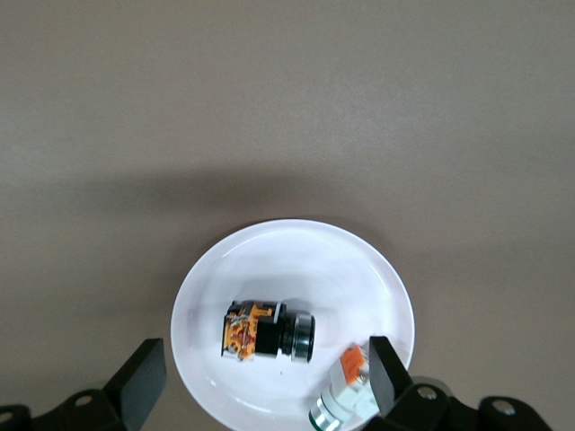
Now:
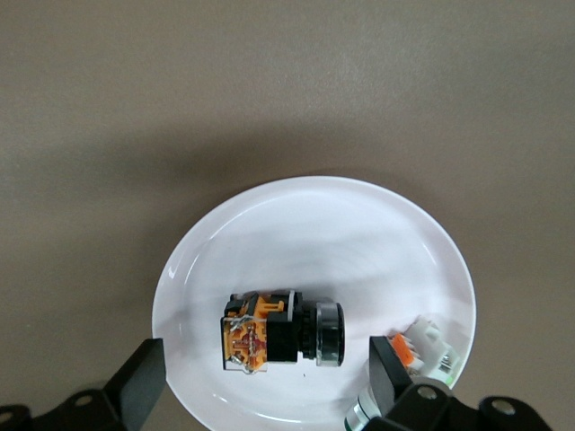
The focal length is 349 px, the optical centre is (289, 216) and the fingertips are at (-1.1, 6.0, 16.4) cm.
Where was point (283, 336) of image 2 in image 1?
[268, 334]
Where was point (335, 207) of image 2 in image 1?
[317, 244]
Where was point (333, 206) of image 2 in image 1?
[316, 243]
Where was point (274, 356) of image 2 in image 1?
[260, 349]
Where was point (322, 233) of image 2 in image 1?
[306, 261]
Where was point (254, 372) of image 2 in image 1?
[244, 360]
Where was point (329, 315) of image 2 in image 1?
[304, 323]
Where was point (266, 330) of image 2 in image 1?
[256, 328]
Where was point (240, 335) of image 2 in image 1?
[237, 330]
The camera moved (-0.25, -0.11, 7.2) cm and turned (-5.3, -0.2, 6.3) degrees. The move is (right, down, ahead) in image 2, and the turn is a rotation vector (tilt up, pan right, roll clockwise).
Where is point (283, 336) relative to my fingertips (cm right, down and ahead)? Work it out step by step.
In image 1: (268, 334)
Lens distortion: small
Corrected for the turn = (268, 334) rotated by (5.3, 0.2, -6.3) degrees = (281, 301)
Shift in y = 301 - 336 = -35 px
Pixels from centre = 301 - 216 = 85 px
Depth = (focal length * move down - pixels from centre * move ahead) / shift = (349 * (-0.11) - 85 * 7.2) / (-35) = (-38.39 - 612) / (-35) = -650.39 / (-35) = 18.6 cm
Right of the camera = (x - centre x) * depth / focal length = (283 - 289) * 18.6 / 349 = -0.3 cm
Down from the camera = (y - centre y) * depth / focal length = (336 - 216) * 18.6 / 349 = 6.4 cm
Offset = (right, down, depth) - fingertips = (-0.3, 6.4, 18.6) - (-1.1, 6.0, 16.4) = (0.8, 0.4, 2.2) cm
Between the fingers? no
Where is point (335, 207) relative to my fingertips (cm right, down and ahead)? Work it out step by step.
In image 1: (317, 244)
Lens distortion: small
Corrected for the turn = (317, 244) rotated by (5.3, 0.2, -6.3) degrees = (319, 208)
Shift in x = 319 - 335 = -16 px
Pixels from centre = 319 - 289 = 30 px
Depth = (focal length * move right - pixels from centre * move ahead) / shift = (349 * (-0.25) - 30 * 7.2) / (-16) = (-87.25 - 216) / (-16) = -303.25 / (-16) = 19.0 cm
Right of the camera = (x - centre x) * depth / focal length = (335 - 289) * 19.0 / 349 = 2.5 cm
Down from the camera = (y - centre y) * depth / focal length = (207 - 216) * 19.0 / 349 = -0.5 cm
Offset = (right, down, depth) - fingertips = (2.5, -0.5, 19.0) - (-1.1, 6.0, 16.4) = (3.6, -6.5, 2.6) cm
Between the fingers? no
